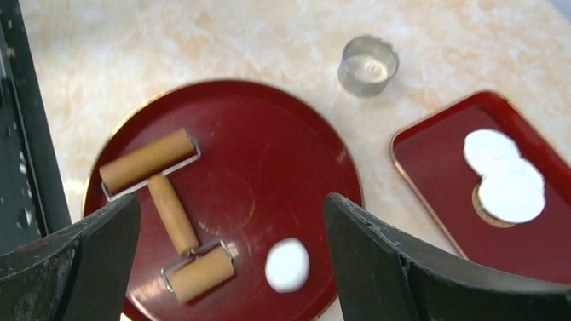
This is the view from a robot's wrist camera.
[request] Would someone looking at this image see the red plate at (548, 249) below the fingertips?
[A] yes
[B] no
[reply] [A]
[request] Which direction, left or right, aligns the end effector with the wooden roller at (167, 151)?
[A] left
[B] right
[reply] [A]
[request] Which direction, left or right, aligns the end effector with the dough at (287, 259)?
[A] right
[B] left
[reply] [A]
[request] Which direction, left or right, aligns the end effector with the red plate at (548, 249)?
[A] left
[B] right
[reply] [B]
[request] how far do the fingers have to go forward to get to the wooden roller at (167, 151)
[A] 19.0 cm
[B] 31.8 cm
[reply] [A]
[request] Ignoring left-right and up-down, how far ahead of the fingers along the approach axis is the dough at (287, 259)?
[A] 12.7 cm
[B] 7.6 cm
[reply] [B]
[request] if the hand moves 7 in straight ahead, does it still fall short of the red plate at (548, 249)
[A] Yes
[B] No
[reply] [B]
